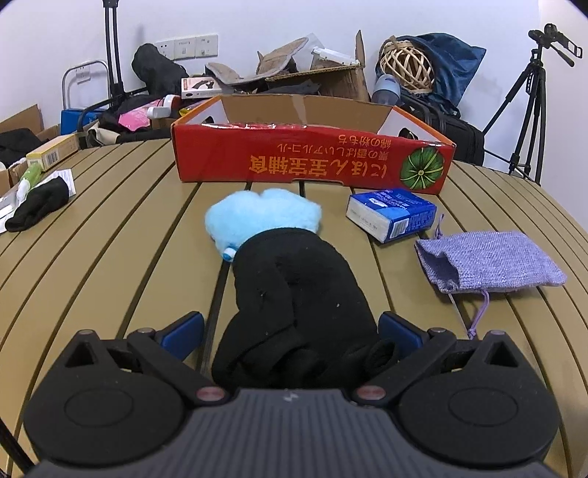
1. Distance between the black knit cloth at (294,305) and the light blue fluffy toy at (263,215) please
The real-world distance between the black knit cloth at (294,305) and the light blue fluffy toy at (263,215) is approximately 8.5 cm.
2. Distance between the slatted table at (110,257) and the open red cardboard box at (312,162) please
The real-world distance between the slatted table at (110,257) and the open red cardboard box at (312,162) is approximately 22.6 cm.
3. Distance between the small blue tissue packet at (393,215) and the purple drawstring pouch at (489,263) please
The real-world distance between the small blue tissue packet at (393,215) and the purple drawstring pouch at (489,263) is approximately 8.9 cm.
